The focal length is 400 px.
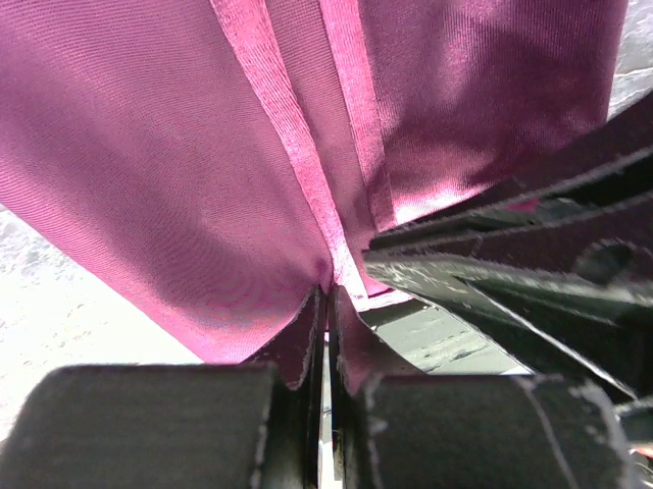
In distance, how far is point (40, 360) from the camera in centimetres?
14.7

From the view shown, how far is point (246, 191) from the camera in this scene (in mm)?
114

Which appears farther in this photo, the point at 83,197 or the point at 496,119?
the point at 496,119

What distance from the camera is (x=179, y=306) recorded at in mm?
125

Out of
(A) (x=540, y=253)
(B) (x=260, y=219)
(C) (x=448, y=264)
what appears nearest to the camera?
(A) (x=540, y=253)

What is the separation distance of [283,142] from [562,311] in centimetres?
8.3

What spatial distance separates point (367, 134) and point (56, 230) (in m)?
0.086

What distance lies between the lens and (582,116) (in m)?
0.124

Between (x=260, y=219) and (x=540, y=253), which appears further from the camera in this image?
(x=260, y=219)

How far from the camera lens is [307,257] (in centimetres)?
13.5

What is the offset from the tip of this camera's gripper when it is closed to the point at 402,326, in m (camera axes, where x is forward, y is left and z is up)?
(0.052, -0.037, -0.022)

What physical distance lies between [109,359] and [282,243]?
0.090 meters

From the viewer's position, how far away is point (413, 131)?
0.117 metres

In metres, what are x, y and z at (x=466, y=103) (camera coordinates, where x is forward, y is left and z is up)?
(0.115, -0.039, 0.042)

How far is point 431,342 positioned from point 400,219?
108mm

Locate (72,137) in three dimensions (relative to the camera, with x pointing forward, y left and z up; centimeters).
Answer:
(8.9, 5.9, 2.5)

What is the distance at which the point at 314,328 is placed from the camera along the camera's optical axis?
4.08 inches

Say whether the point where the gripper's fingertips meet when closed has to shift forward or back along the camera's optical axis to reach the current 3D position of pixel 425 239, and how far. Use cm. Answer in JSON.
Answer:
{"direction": "back", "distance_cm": 3.4}

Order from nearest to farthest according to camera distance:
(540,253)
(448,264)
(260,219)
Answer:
(540,253) < (448,264) < (260,219)

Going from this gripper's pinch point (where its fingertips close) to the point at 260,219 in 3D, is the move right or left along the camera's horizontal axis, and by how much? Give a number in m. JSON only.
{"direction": "left", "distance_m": 0.020}

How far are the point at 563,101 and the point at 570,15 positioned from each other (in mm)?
24

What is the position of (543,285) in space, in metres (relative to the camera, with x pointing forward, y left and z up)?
(0.078, -0.042, -0.008)

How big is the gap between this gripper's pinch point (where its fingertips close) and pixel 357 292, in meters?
0.016

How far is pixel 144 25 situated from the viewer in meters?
0.081

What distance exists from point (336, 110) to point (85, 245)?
7.6 centimetres

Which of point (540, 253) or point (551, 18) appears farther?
point (551, 18)

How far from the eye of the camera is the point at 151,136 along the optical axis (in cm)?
9.7
